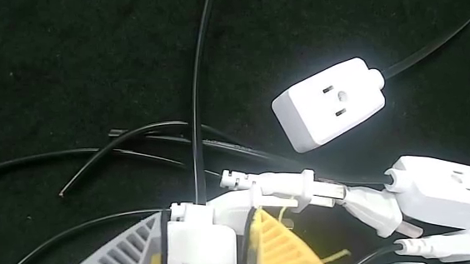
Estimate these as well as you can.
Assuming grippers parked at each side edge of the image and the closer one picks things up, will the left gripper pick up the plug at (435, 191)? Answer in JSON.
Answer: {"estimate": "no"}
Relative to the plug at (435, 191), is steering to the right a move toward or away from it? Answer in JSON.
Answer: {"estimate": "toward"}
